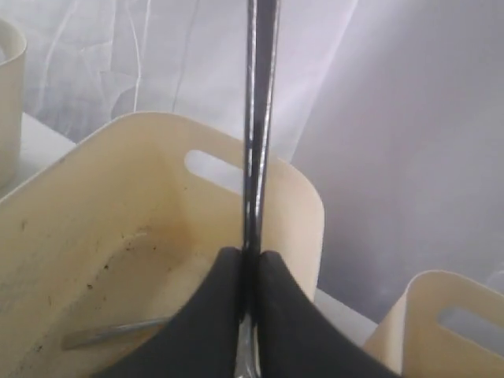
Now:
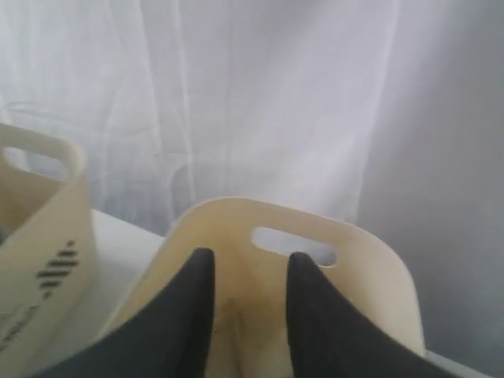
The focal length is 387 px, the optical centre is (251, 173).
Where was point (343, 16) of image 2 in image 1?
out of view
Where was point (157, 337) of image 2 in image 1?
on the gripper
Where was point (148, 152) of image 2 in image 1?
[95, 67]
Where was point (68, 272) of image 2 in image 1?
out of view
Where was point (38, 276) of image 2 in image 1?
out of view
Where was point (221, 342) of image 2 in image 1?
[135, 258]
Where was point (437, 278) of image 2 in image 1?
[348, 240]
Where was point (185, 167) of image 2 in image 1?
[132, 91]
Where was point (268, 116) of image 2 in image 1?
[225, 53]
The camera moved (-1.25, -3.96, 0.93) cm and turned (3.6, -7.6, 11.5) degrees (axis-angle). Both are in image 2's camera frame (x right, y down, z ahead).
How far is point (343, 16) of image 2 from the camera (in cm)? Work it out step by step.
In image 1: out of view, so can't triangulate
Depth: about 33.3 cm
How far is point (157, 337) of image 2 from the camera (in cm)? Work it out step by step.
In image 1: it moves with the camera, so can't triangulate
Depth: about 7.0 cm
